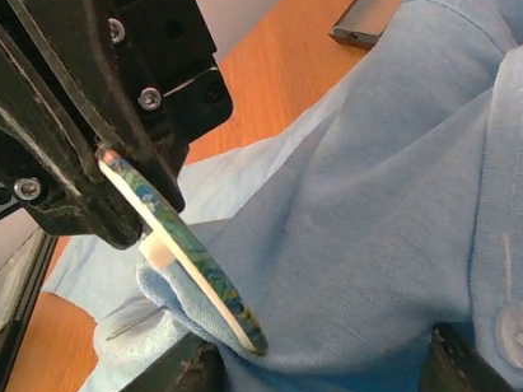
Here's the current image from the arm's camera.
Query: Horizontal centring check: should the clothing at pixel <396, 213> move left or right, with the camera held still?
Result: Left.
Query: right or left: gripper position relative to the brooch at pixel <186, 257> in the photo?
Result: Right.
